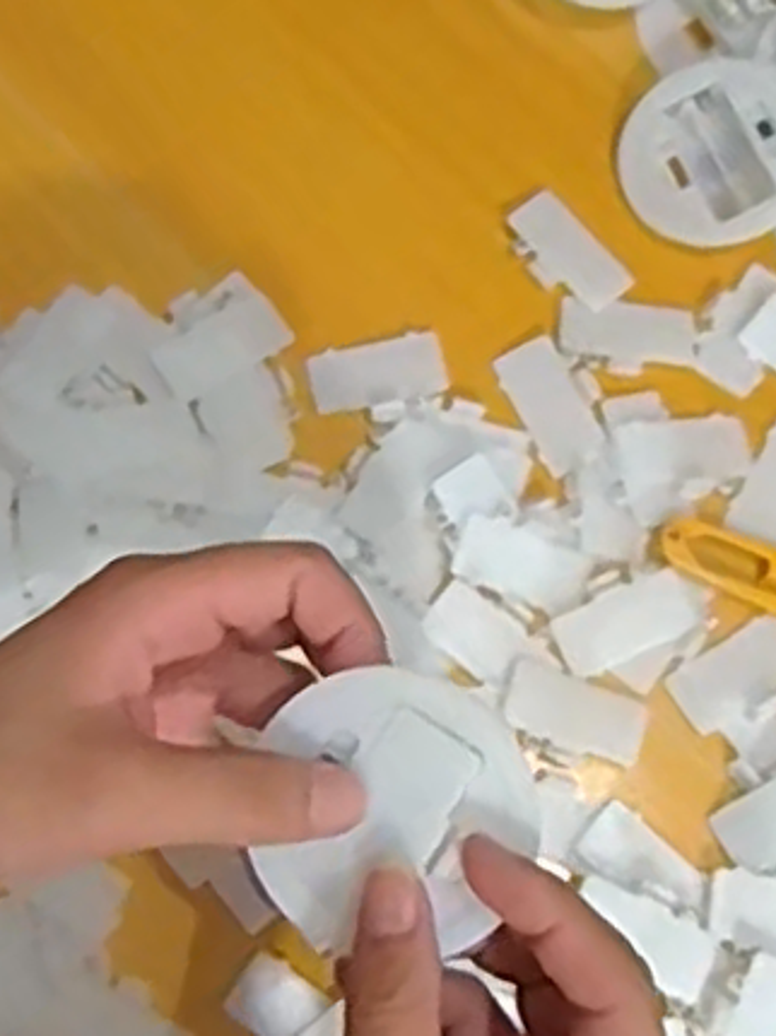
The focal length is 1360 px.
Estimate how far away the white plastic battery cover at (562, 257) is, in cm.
49.5
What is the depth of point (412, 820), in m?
0.310
